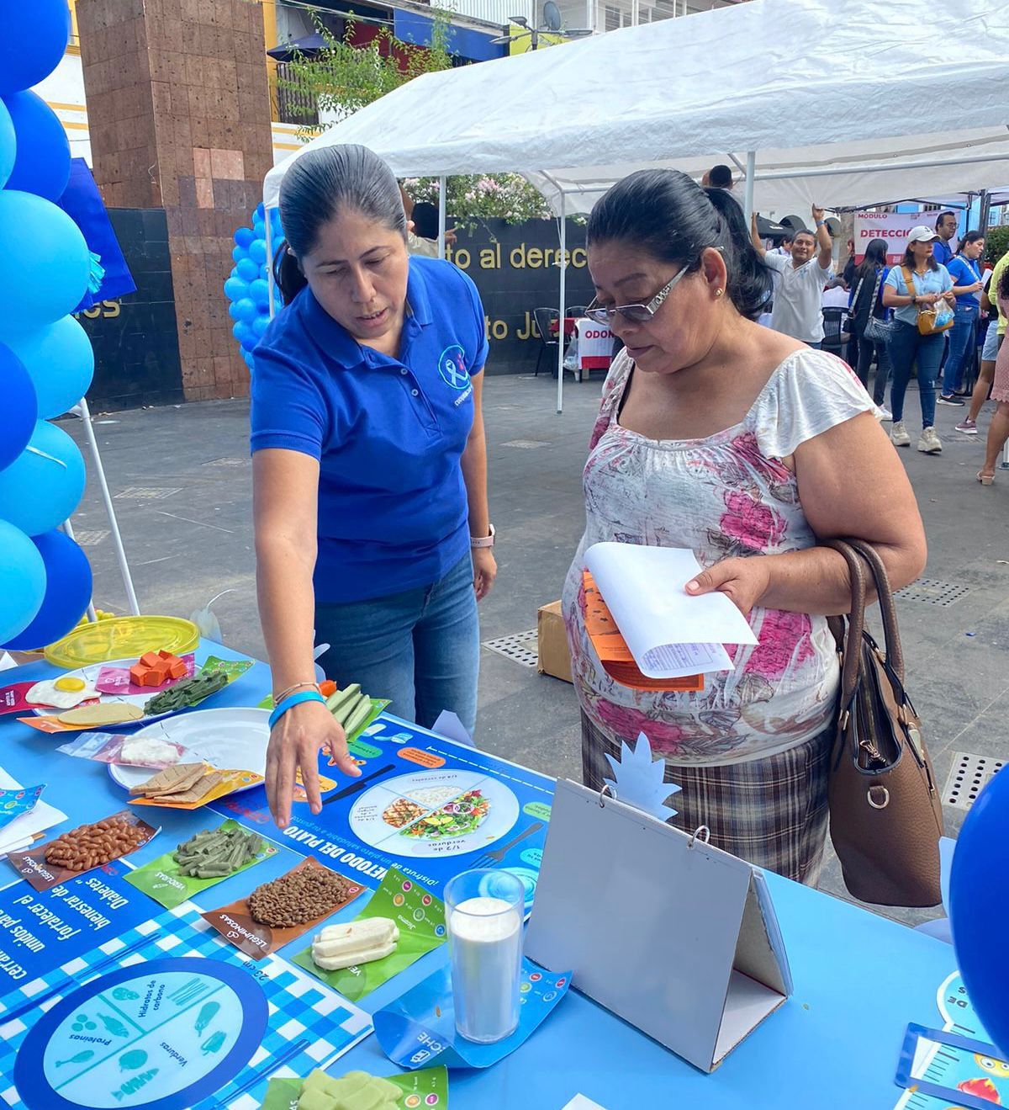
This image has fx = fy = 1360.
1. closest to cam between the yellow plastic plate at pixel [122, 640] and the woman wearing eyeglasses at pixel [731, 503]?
woman wearing eyeglasses
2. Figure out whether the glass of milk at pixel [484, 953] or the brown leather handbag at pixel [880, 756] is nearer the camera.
glass of milk
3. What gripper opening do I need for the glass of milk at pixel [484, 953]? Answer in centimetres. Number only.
7
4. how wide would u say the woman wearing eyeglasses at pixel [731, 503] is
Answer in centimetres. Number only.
38
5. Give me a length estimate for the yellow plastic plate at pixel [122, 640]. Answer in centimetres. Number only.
25
